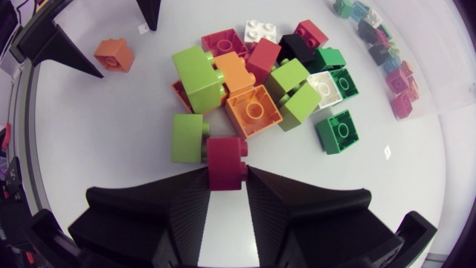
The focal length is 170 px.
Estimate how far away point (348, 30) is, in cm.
19.6
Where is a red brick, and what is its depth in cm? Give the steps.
Location: (226, 158)
Edge pixels: (226, 137), (226, 190)
Size in the image = 190 − 137 = 53 px
Physical size ≈ 3.1 cm
Distance = focal length × physical size ÷ size in the image = 170 × 3.1 ÷ 53 = 9.9 cm
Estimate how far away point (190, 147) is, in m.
0.102
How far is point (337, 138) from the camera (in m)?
0.129
